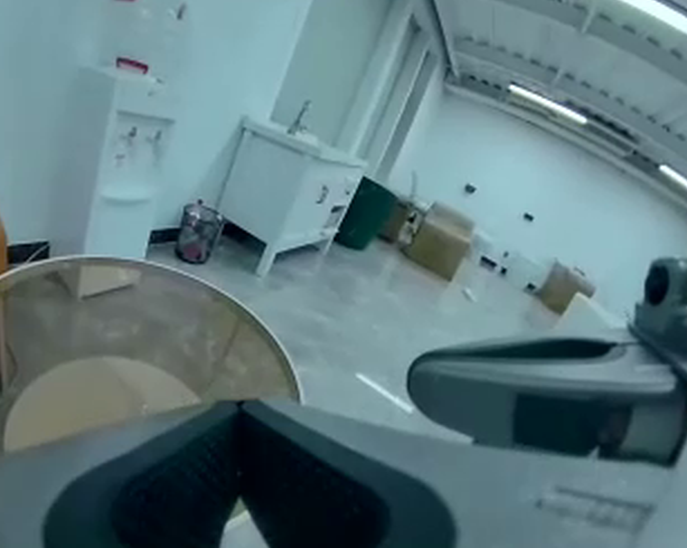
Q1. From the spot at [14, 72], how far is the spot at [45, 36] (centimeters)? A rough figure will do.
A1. 16 cm

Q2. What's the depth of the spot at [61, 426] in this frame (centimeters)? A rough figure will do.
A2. 48 cm

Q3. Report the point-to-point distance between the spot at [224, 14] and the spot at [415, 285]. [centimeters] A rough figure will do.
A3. 242 cm

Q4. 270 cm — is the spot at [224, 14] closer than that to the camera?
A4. yep

